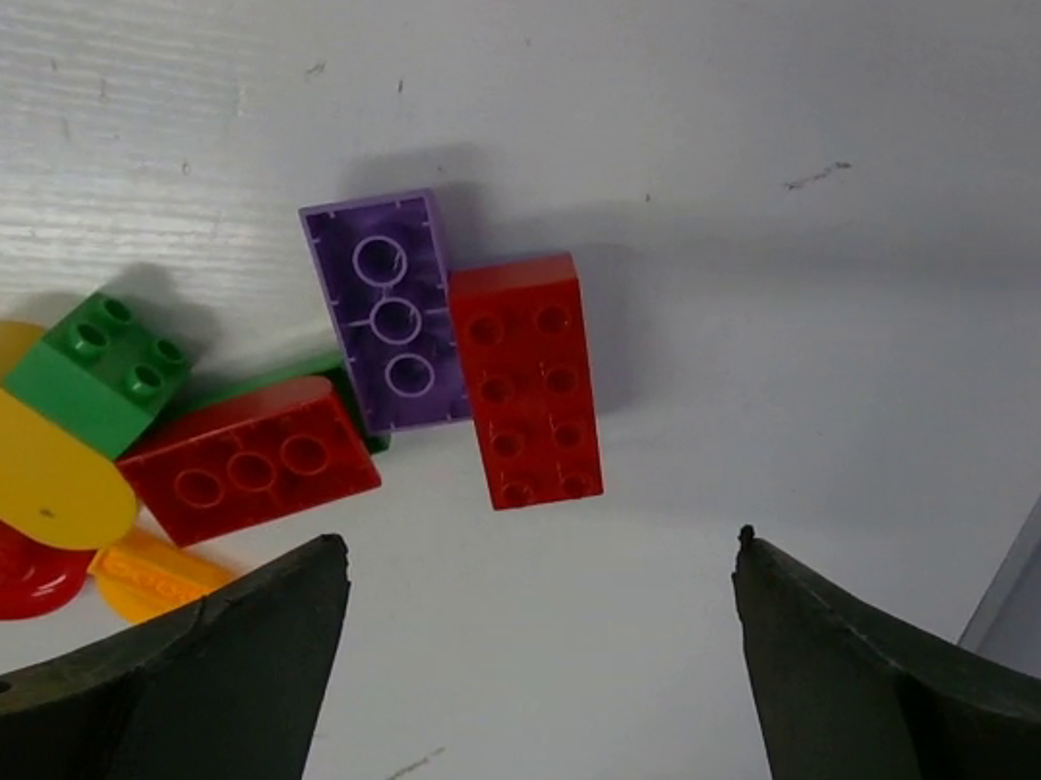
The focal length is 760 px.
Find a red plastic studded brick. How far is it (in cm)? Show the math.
Pixel: (250, 459)
Edges: (138, 494), (352, 427)
Apparent size = √((352 - 138)² + (494 - 427)²) = 224 px
Actual size ≈ 6.3 cm
Depth = focal length × actual size / apparent size = 760 × 6.3 / 224 = 21.4 cm
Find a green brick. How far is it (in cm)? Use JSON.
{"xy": [99, 376], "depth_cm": 19.0}
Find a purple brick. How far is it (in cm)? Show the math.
Pixel: (380, 252)
Edges: (367, 199), (404, 429)
Apparent size = √((404 - 367)² + (429 - 199)²) = 233 px
Actual size ≈ 6.3 cm
Depth = focal length × actual size / apparent size = 760 × 6.3 / 233 = 20.5 cm
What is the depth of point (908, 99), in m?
0.199
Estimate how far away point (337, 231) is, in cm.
18.6
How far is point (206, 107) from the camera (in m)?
0.185
